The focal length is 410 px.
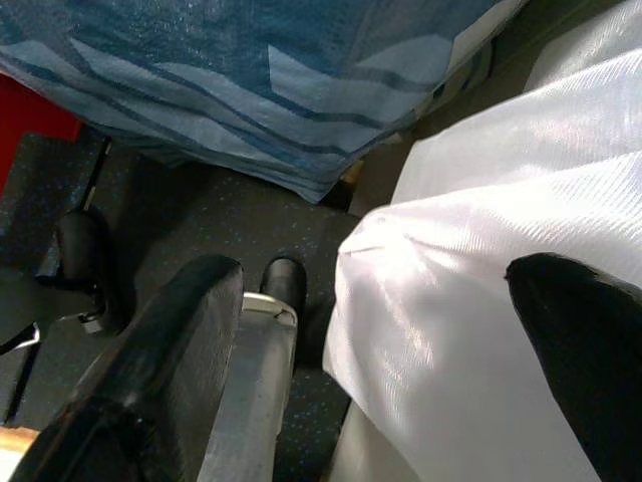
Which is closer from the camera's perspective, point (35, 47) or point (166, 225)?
point (35, 47)

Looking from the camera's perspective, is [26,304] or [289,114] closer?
[289,114]

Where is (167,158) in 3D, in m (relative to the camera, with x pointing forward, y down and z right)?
(0.551, -0.107, -0.210)

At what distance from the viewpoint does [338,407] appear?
0.66m

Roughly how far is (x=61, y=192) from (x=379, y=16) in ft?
2.00

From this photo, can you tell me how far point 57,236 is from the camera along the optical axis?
60.2cm

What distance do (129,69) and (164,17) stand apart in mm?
72

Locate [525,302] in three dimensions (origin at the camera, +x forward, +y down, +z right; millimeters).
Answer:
(95, 15, 48)

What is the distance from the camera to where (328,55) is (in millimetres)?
218

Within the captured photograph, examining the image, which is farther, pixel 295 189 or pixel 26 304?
pixel 295 189

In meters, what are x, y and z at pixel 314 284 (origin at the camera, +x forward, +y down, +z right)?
(0.643, 0.076, -0.011)

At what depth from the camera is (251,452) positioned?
0.432 feet

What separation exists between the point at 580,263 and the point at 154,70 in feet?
0.88

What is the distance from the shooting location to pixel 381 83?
25.8 cm

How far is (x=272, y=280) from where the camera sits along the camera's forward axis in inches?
23.69

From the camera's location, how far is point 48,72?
0.986 feet

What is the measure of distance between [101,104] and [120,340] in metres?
0.34

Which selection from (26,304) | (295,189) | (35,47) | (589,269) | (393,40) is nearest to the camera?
(589,269)

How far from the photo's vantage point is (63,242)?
1.946ft

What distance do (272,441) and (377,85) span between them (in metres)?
0.21

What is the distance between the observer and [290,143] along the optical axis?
330 millimetres

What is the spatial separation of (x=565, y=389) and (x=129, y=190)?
25.71 inches

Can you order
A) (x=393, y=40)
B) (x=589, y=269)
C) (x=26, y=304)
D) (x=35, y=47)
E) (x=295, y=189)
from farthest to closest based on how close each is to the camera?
1. (x=295, y=189)
2. (x=26, y=304)
3. (x=35, y=47)
4. (x=393, y=40)
5. (x=589, y=269)
